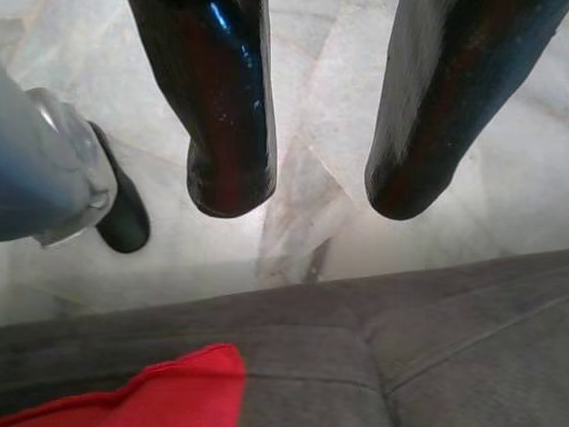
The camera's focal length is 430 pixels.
Prompt: In terms of distance to the camera, which is greater: the point at (194, 243) or the point at (419, 230)?
Response: The point at (419, 230).

Prompt: camera to the point at (455, 201) distance pls
A rough figure will do.
Response: 747mm.

Prompt: is the point at (419, 322) nearer to camera compared to the point at (59, 19)
Yes or no?
Response: Yes.

Prompt: Is the point at (317, 191) nearer than 2000mm to the camera or not? Yes or no?
Response: Yes.

Prompt: Tell me the distance between the camera and the point at (299, 213). A rough figure will do.
Response: 670mm.

Prompt: Distance of the point at (299, 213) relative to the point at (419, 322)? A rough figure will do.
Response: 381mm.

